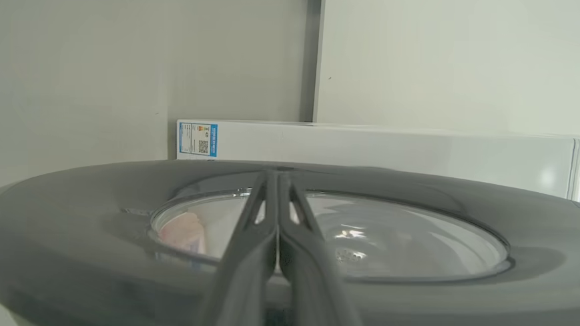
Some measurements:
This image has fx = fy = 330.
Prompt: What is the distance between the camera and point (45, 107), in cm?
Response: 46.4 centimeters

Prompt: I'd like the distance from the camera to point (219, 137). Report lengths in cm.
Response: 60.1 centimeters

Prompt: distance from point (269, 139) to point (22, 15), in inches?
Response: 15.8 inches

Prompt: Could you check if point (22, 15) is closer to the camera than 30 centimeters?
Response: no

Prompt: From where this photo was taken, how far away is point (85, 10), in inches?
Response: 20.4 inches

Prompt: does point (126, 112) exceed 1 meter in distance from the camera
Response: no

